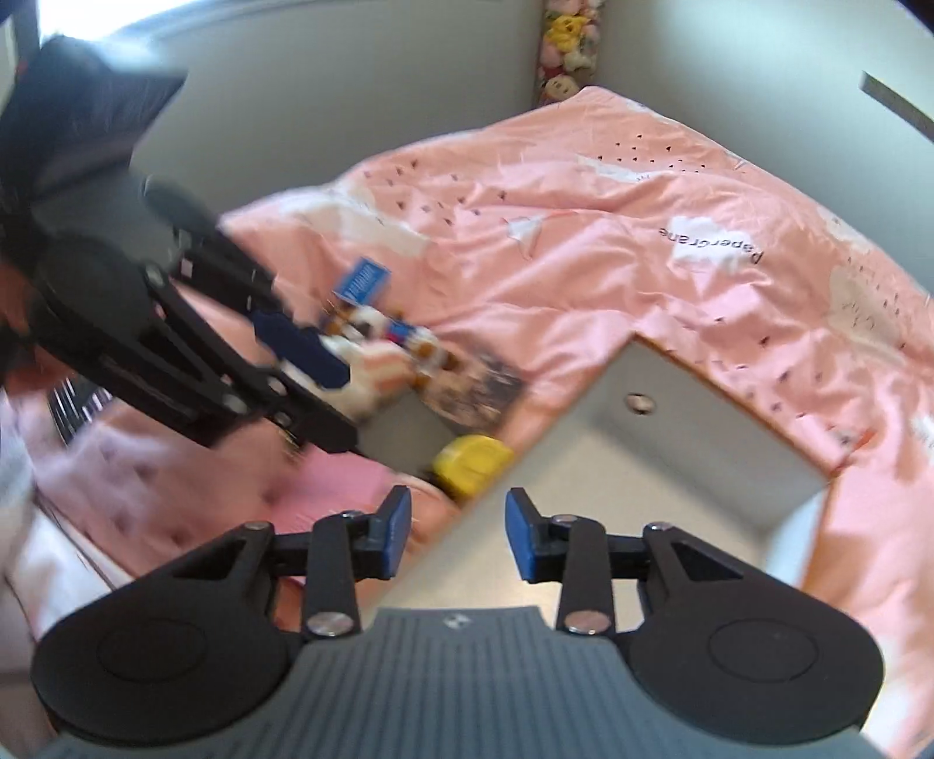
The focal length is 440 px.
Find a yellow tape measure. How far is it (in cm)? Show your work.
Position in the image: (470, 465)
Edges: (446, 494), (490, 438)
Span in the image = √((490 − 446)² + (494 − 438)²) = 71 px
True span ≈ 5.3 cm
Depth = focal length × true span ÷ span in the image = 440 × 5.3 ÷ 71 = 32.8 cm
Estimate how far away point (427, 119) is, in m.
1.545
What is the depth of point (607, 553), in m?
0.081
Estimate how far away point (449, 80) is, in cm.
146.7
